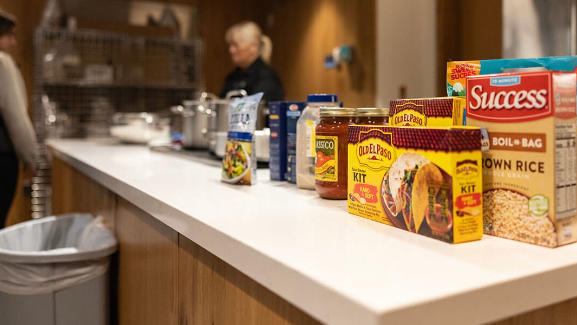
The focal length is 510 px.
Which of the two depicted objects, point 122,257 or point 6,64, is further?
point 6,64

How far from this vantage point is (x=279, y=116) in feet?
4.42

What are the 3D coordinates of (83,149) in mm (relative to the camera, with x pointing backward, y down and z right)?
(-2636, -68, -1044)

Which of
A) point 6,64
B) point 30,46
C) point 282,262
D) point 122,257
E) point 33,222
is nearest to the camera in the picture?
point 282,262

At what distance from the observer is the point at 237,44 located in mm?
3518

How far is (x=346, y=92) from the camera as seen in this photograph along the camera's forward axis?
13.2 feet

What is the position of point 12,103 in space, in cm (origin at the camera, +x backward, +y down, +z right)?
(-256, -29, -135)

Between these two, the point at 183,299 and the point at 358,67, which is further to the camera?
the point at 358,67

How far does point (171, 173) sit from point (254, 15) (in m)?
3.90

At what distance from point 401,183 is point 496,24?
2.94 m

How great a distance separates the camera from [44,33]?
400 centimetres

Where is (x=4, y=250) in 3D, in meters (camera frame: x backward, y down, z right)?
(-1.43, 0.24, -0.78)

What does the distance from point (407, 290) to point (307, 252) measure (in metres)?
0.17

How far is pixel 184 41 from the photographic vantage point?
4.55 m

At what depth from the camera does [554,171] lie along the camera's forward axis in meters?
0.64

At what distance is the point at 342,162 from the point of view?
1.03 m

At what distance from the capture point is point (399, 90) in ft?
12.3

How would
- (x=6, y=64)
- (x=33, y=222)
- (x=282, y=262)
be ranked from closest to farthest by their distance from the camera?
1. (x=282, y=262)
2. (x=33, y=222)
3. (x=6, y=64)

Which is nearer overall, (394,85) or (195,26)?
(394,85)

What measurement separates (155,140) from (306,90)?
6.26 ft

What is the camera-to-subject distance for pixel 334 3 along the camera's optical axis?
411 centimetres

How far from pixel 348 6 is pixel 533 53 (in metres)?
1.80

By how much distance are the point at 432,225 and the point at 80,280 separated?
44.1 inches
